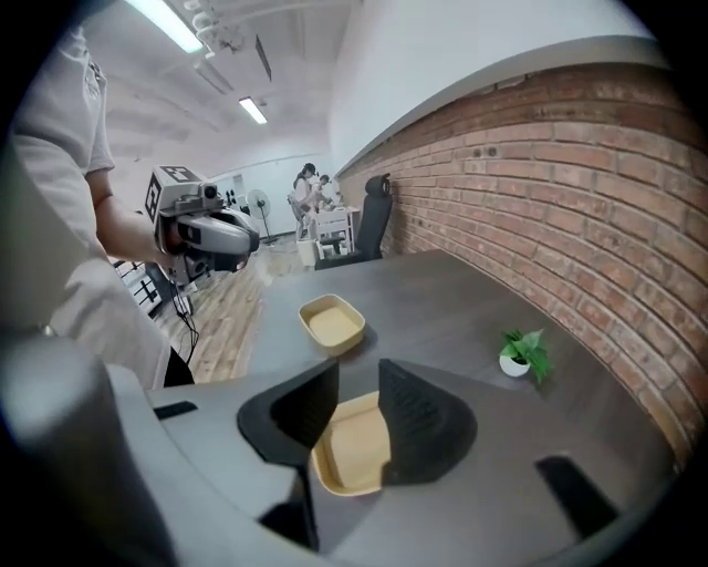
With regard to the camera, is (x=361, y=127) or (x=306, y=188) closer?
(x=361, y=127)

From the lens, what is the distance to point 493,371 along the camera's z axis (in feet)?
0.833

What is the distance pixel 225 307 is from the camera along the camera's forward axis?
1740 mm

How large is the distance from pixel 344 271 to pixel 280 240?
13.905ft

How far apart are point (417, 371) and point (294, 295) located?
0.535 metres

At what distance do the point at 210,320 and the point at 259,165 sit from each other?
4.000m

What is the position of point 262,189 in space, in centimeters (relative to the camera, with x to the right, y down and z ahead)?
(-257.9, -233.3, 372.2)

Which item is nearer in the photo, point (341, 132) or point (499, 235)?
point (499, 235)

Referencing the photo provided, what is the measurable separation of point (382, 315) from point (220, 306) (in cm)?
231.0

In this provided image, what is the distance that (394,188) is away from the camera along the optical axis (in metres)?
1.222

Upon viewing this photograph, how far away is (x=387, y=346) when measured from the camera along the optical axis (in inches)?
13.75

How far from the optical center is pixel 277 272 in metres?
2.503

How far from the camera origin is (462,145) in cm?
51.3

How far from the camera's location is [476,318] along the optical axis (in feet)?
1.265

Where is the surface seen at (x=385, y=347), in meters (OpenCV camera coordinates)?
(0.055, 0.151, 0.348)

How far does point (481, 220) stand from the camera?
548 millimetres

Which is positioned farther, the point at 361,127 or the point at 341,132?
the point at 341,132
